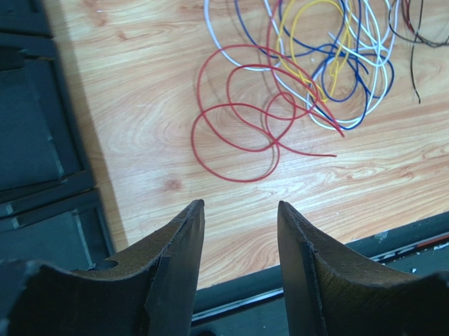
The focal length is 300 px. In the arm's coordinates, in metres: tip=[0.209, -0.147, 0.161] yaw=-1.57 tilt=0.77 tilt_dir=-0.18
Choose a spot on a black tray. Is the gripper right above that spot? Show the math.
Black tray: pixel (14, 167)
Spot straight below the gripper: (214, 171)
Offset right in the picture: about -0.177 m
Offset up in the picture: about 0.006 m
Picture right, in the arm's axes = (cos(yaw), sin(yaw)) = (cos(-1.57), sin(-1.57)) = (0.001, -1.000)
Picture up, in the arm's axes = (-sin(yaw), cos(yaw)) = (1.000, 0.001)
Move = offset right * picture right + offset up * picture up = -0.177 * (0.001, -1.000) + 0.006 * (1.000, 0.001) = (0.006, 0.177) m
New position = tip + move = (0.209, -0.147) + (0.006, 0.177) = (0.215, 0.030) m
Distance to move = sqrt(0.006^2 + 0.177^2) = 0.177 m
Lined up (within 0.02 m)? 0.177 >= 0.02, so no
